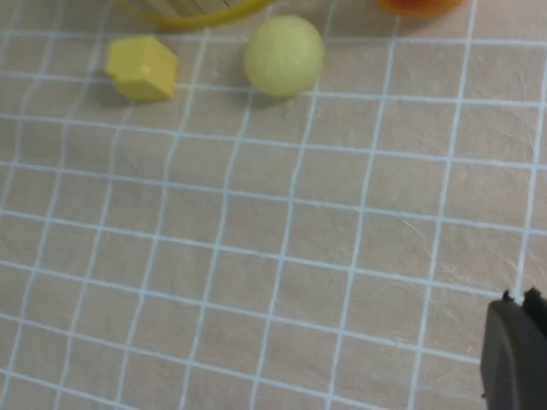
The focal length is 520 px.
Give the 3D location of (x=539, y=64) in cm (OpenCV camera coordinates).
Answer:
(16.1, -8.5, 30.5)

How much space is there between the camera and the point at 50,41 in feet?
1.514

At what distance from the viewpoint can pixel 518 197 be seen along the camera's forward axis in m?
0.291

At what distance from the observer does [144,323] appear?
0.367 meters

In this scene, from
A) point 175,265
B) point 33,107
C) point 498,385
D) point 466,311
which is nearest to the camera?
point 498,385

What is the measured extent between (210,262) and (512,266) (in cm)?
19.3

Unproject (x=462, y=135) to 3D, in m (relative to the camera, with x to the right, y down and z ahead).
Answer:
(0.117, -0.043, 0.312)

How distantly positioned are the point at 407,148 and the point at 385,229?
0.054m

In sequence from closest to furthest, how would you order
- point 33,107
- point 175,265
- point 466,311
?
1. point 466,311
2. point 175,265
3. point 33,107

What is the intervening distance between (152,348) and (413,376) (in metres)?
0.177

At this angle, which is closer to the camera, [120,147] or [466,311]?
[466,311]

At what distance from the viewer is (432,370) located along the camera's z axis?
0.291 metres

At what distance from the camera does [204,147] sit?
376mm

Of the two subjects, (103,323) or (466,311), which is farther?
(103,323)

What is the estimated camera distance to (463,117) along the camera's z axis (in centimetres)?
31.4

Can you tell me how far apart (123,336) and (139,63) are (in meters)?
0.191

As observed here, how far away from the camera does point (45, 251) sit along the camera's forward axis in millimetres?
411

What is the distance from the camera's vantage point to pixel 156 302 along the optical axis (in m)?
0.367

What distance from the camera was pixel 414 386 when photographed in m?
0.293

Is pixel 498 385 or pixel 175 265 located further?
pixel 175 265

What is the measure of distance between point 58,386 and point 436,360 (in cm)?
26.6

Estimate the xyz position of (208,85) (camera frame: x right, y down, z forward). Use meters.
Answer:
(-0.047, -0.089, 0.389)

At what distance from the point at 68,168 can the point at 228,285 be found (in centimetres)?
16.8
